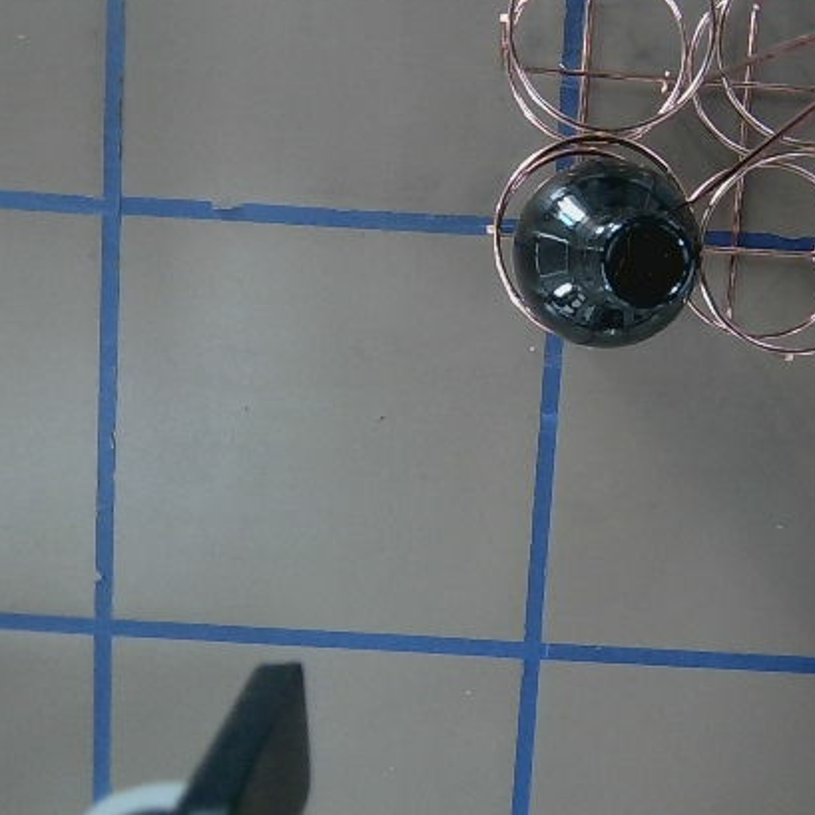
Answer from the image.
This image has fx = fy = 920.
[request] L/R offset to the bottle at (608, 246) from the tips? [mm]
[reply] right by 14 mm
[request] Vertically, in the tool's frame, how far is it from the tool tip's line to the bottle at (608, 246)? [mm]
[reply] up by 75 mm
[request] Along the gripper's pointing direction, would the bottle at (608, 246) lie beyond a 61 mm advance?
[reply] yep
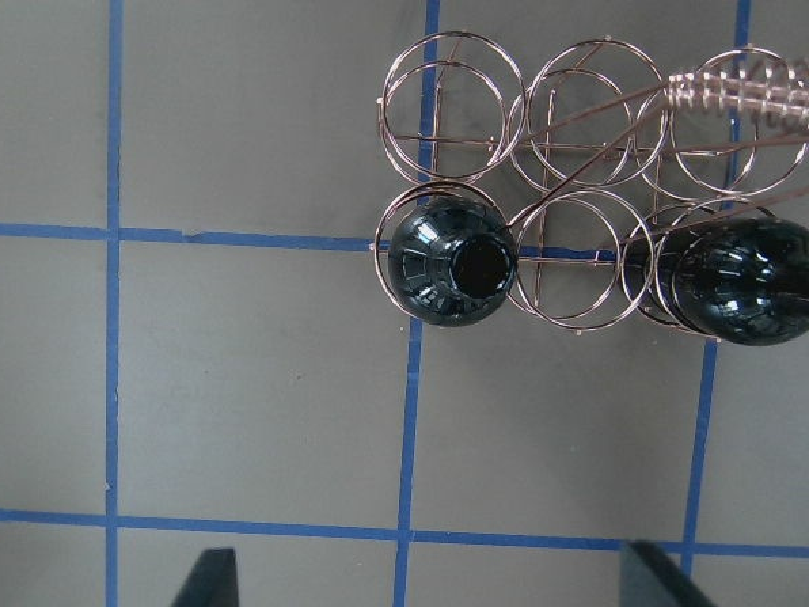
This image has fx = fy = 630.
[request] L/R offset to the bottle at (451, 258) from the tips? [mm]
[reply] right by 17 mm
[request] Vertically, in the tool's frame, how far is it from the tool tip's line to the bottle at (451, 258)? [mm]
[reply] up by 77 mm
[request] Along the gripper's pointing direction, would the bottle at (451, 258) lie beyond a 50 mm advance?
[reply] yep
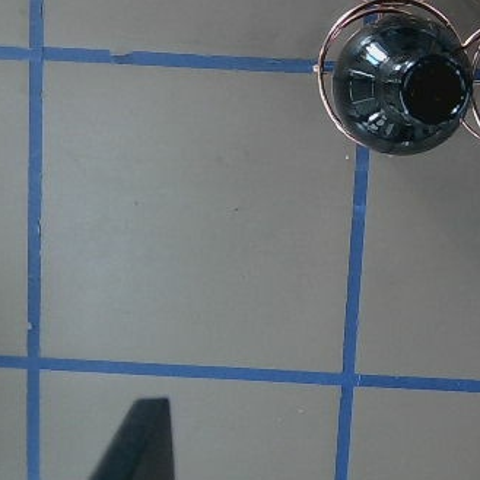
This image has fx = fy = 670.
[request] L/R offset to the bottle at (401, 78) from the tips? [mm]
[reply] right by 16 mm
[request] Vertically, in the tool's frame, how far is it from the tool tip's line to the bottle at (401, 78)? [mm]
[reply] up by 80 mm
[request] Along the gripper's pointing direction, would the bottle at (401, 78) lie beyond a 130 mm advance?
[reply] nope
